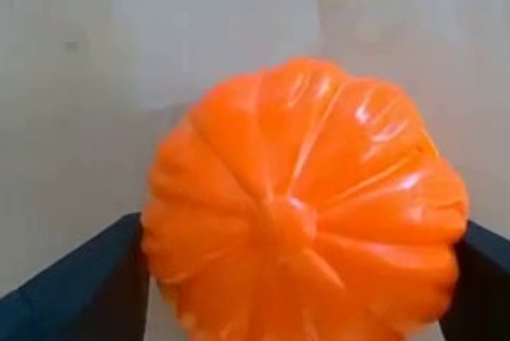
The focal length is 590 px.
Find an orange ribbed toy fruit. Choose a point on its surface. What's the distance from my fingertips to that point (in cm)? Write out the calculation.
Where the fingertips would meet: at (293, 240), depth ≈ 10.9 cm
Orange ribbed toy fruit: at (303, 248), depth ≈ 8.7 cm
Ahead = object depth - fingertip depth = 8.7 - 10.9 = -2.2 cm
Right of the fingertips ≈ -0.1 cm
Down from the fingertips ≈ -0.2 cm
Total distance = √(ahead² + right² + down²) = √((-2.2)² + (-0.1)² + (-0.2)²) = 2.2 cm
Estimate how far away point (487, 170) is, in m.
0.116
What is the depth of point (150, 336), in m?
0.128
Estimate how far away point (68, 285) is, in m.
0.076
